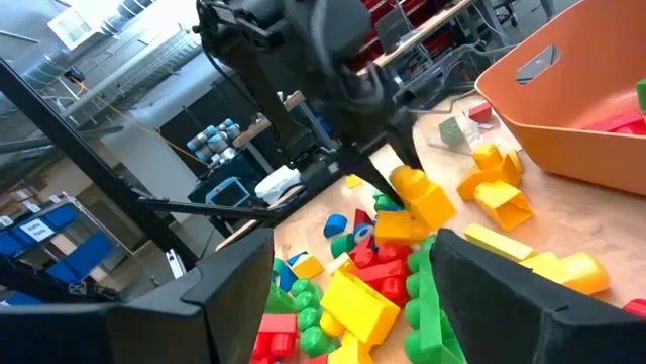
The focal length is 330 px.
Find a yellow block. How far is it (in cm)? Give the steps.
Location: (353, 302)
Edge pixels: (328, 287), (389, 331)
Size in the image = sqrt((389 - 328)^2 + (331 - 287)^2) = 75 px
Physical size ≈ 7.2 cm
Depth = focal length * physical size / size in the image = 330 * 7.2 / 75 = 31.7 cm
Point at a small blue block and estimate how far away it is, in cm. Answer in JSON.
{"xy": [337, 221], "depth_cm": 55.0}
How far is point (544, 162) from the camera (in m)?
0.328
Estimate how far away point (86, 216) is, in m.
3.879
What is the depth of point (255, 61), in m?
0.596
